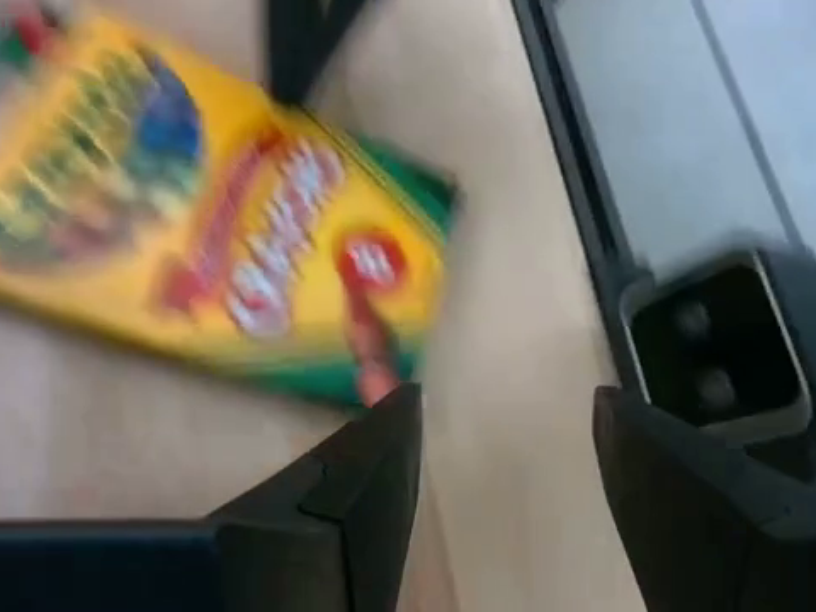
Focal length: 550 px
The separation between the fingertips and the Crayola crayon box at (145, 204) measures 8.6 cm.
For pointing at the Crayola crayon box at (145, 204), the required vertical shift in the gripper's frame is up.
